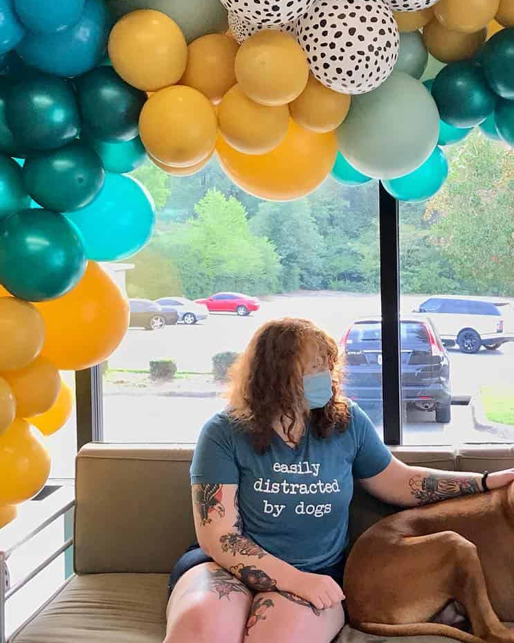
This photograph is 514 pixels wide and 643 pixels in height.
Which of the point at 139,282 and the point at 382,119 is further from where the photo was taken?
the point at 139,282

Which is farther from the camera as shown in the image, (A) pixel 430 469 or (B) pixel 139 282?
(B) pixel 139 282

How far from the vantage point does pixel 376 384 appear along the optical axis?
3473 mm

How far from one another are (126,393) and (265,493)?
1085 mm

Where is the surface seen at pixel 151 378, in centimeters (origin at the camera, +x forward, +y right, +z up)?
(360, -35, -19)

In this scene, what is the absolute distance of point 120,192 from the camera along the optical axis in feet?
8.87

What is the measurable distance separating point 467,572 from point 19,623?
124 centimetres

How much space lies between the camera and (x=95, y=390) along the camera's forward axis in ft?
12.0

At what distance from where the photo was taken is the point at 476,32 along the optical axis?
2.43 m

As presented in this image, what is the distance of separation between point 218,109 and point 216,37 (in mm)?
159

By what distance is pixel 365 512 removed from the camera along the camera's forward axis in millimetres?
3023

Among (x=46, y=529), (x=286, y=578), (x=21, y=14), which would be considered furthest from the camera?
(x=46, y=529)

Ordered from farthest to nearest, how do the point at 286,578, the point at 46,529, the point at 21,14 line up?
the point at 46,529, the point at 286,578, the point at 21,14

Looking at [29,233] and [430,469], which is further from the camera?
[430,469]

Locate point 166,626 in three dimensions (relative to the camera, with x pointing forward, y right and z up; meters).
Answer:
(2.73, -0.22, -0.76)

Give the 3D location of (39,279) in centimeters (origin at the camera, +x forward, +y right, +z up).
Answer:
(235, -47, 9)

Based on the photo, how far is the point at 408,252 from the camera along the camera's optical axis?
3.41m

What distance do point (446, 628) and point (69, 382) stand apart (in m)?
1.58

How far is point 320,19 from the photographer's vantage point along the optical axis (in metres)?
2.17

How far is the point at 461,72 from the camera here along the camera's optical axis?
2.43m

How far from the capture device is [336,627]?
2.61 metres

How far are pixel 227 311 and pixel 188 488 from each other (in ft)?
2.11

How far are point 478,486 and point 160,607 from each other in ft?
2.97
